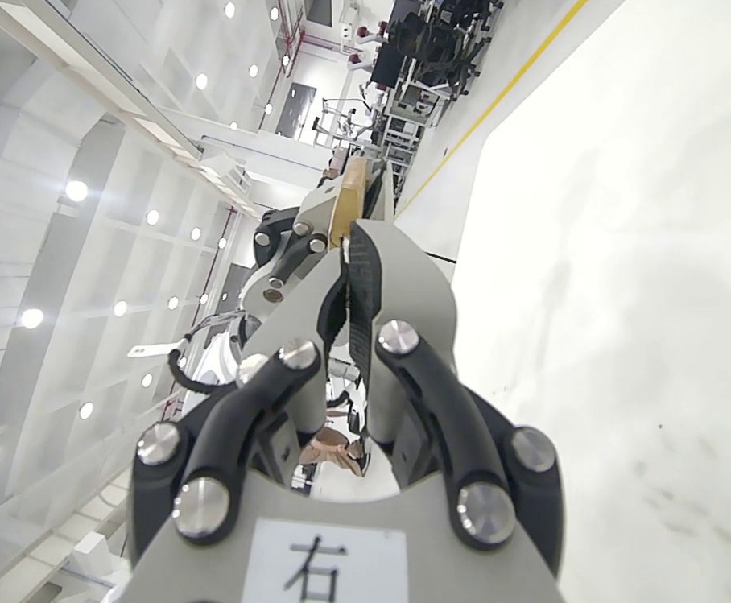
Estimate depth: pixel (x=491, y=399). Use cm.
roughly 39.5cm
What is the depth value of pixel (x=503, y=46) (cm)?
roughly 321.3cm
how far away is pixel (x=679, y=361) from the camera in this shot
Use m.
roughly 0.199m
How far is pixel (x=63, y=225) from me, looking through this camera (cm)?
roughly 390.4cm
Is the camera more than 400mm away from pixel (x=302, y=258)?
nope
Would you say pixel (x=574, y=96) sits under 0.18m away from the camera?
nope
